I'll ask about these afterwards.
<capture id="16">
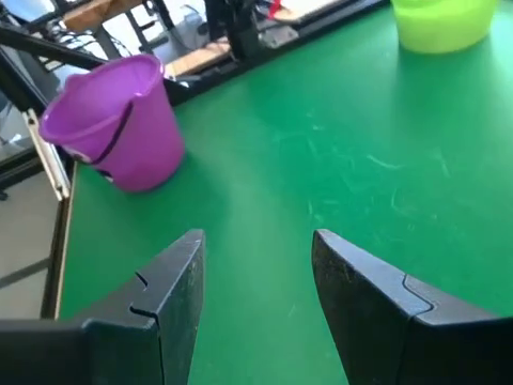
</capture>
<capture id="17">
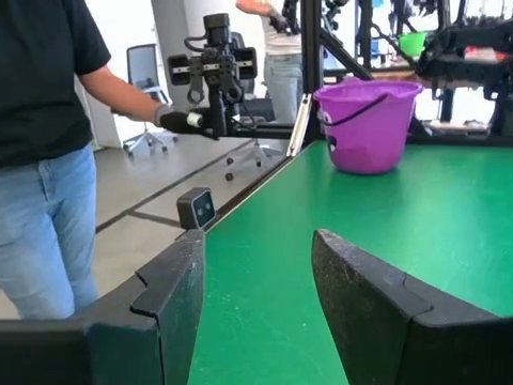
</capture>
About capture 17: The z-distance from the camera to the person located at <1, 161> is 61.4 centimetres.
